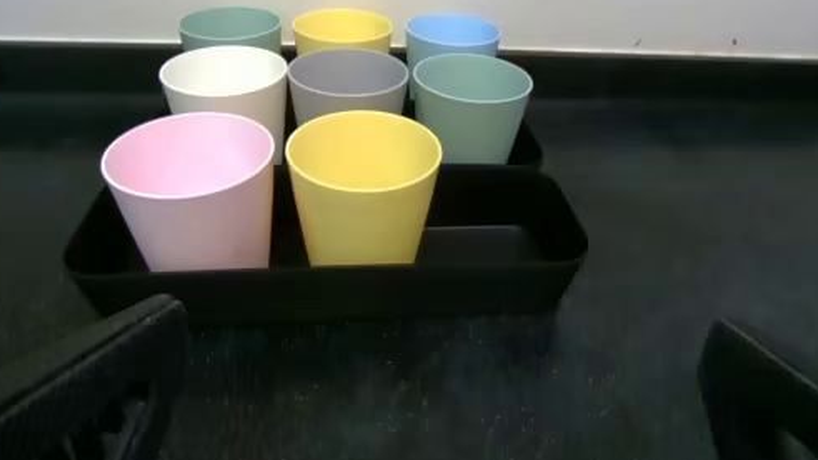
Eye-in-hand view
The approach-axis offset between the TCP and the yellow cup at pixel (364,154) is 20 cm.
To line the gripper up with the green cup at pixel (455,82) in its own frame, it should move 1 cm right and 4 cm down.
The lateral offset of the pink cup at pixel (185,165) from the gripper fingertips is 13 cm left.
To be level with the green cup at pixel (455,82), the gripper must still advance 29 cm.
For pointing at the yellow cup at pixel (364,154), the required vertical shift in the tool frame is down.
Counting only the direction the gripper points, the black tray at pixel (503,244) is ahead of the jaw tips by 22 cm.
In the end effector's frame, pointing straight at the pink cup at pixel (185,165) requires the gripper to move down.
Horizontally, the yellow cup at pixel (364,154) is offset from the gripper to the left.
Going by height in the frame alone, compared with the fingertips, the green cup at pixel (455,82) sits higher.
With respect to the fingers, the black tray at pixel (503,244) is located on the right.
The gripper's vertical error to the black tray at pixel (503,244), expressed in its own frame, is 12 cm down.
